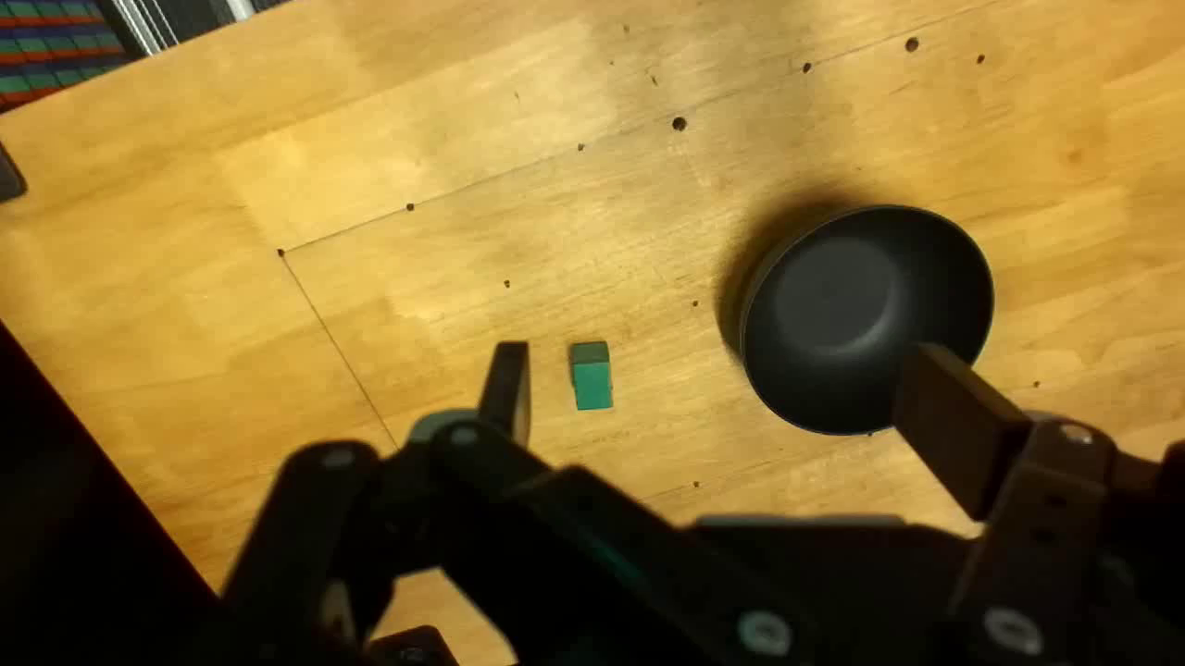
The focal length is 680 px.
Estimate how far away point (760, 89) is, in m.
0.475
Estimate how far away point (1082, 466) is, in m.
0.107
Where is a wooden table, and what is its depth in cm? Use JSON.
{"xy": [445, 112], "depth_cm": 47.1}
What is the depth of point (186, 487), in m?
0.589
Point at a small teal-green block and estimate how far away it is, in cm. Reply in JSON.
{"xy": [592, 377], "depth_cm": 52.8}
